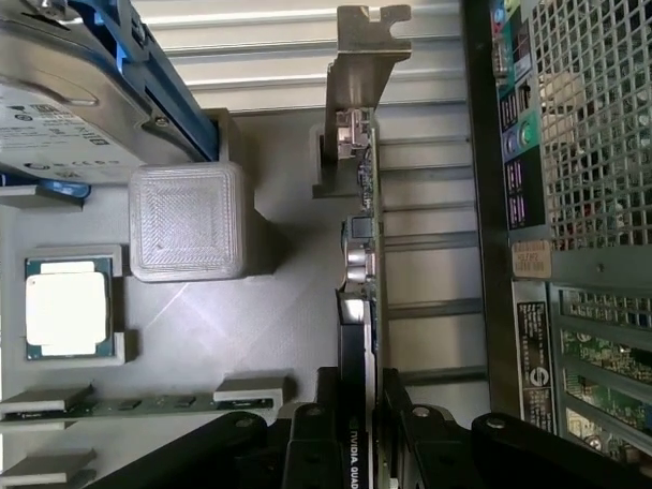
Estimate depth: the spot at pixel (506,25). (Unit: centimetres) 21.7 centimetres
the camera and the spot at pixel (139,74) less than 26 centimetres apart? Yes
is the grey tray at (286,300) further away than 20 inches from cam No
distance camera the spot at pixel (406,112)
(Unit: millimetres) 253 millimetres
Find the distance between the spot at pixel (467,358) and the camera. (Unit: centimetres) 24.4 centimetres
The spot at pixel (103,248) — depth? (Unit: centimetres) 23.0 centimetres
